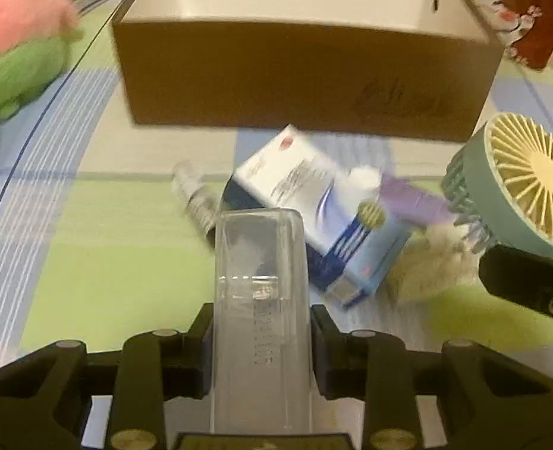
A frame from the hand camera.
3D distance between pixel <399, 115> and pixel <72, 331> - 0.33 meters
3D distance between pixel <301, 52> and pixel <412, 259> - 0.19 meters
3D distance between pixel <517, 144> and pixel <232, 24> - 0.25 meters
